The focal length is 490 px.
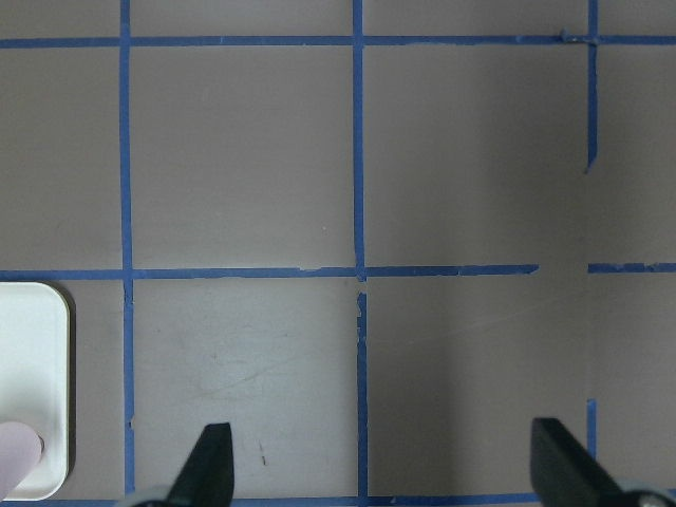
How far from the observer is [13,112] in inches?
19.74

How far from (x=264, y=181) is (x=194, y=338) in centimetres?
17.8

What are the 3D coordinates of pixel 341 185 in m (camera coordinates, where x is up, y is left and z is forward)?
(0.073, -0.001, 0.508)

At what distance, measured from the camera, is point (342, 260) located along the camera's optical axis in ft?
1.668

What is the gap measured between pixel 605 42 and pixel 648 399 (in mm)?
378

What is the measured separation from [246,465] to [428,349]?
0.224 m

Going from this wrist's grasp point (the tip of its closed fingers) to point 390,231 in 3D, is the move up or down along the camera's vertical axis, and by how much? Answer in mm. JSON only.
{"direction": "up", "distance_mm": 82}

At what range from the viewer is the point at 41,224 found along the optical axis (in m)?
0.503

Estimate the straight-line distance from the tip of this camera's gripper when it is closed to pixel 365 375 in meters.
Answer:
0.356

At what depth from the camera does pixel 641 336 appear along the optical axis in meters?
0.514

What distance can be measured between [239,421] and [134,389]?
0.113 m

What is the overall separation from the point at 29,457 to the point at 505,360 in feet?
1.596

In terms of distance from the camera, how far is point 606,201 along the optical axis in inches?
20.18

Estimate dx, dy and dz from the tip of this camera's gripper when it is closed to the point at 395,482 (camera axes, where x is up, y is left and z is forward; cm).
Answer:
(-17.9, -4.4, 35.0)

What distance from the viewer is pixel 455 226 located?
510 millimetres

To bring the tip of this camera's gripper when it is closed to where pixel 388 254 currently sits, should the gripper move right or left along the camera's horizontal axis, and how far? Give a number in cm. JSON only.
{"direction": "right", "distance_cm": 3.7}

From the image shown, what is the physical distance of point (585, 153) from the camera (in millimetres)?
512

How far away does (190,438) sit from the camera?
50.7cm

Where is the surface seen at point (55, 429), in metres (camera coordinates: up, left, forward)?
(-0.179, 0.293, 0.501)

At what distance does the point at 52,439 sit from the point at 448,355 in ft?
1.369

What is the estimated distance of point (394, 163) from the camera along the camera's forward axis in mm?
509

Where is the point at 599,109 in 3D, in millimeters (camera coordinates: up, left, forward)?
(153, -270, 512)
